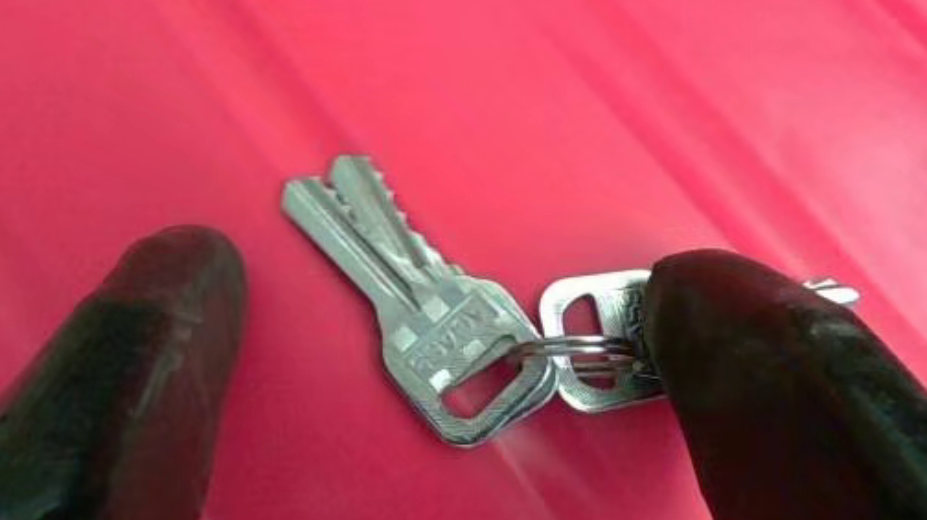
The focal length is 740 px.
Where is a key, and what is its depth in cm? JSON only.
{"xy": [449, 324], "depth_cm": 10.2}
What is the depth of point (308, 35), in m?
0.120
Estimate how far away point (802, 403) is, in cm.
6.5
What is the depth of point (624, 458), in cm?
9.9
